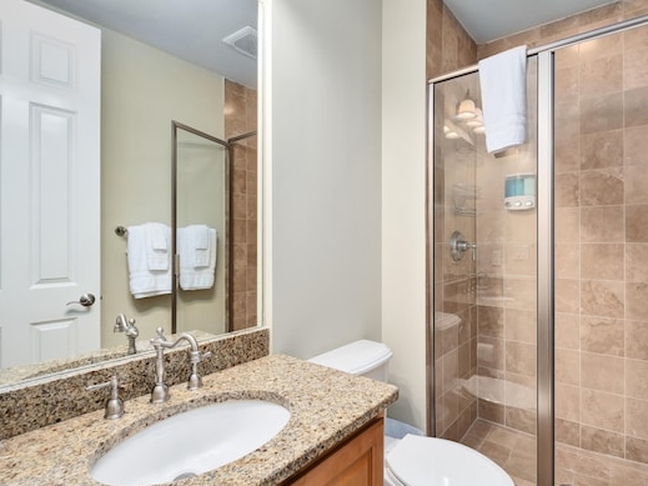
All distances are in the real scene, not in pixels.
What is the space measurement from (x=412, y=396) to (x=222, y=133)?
1545 mm

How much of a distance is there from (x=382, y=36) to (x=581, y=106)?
47.2 inches

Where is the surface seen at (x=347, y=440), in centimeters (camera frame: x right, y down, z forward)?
(6, 48, 85)

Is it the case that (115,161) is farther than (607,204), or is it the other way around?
(607,204)

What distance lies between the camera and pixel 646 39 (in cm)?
181

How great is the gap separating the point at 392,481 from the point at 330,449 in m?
0.63

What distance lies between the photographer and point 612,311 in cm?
193

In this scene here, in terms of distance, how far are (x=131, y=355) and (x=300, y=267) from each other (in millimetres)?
655

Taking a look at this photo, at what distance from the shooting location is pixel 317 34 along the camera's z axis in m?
1.54

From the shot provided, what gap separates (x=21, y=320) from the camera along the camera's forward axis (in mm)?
880

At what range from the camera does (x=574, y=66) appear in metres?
1.95

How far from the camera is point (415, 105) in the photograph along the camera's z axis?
1.83 m

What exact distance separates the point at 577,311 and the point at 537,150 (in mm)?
1091

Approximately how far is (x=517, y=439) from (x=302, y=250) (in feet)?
4.87

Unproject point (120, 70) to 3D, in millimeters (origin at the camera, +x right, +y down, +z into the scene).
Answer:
(-561, -478, 1033)

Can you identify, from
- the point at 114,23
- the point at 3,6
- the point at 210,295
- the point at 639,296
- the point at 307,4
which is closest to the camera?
the point at 3,6

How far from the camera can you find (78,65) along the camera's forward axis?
0.96m

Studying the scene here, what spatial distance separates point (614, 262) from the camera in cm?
192

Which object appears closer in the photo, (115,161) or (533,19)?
(115,161)

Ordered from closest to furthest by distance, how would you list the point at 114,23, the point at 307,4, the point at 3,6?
1. the point at 3,6
2. the point at 114,23
3. the point at 307,4

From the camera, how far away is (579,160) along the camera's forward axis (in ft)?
6.52

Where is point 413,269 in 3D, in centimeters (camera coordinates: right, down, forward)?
(47, 14, 183)

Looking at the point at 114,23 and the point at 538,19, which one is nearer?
the point at 114,23
